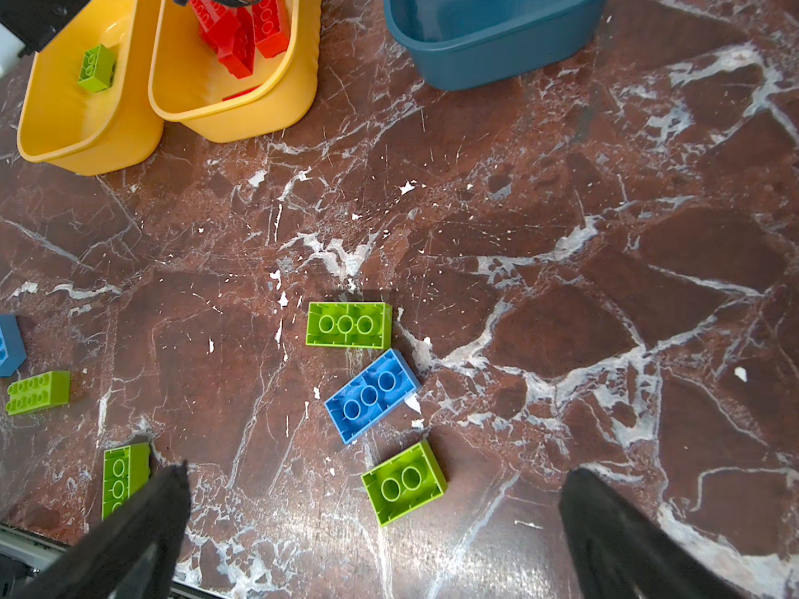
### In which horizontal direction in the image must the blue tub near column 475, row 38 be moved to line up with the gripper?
left

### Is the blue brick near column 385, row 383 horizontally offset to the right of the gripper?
yes

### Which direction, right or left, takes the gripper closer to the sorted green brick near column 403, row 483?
right

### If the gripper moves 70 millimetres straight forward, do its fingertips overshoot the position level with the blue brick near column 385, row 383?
no

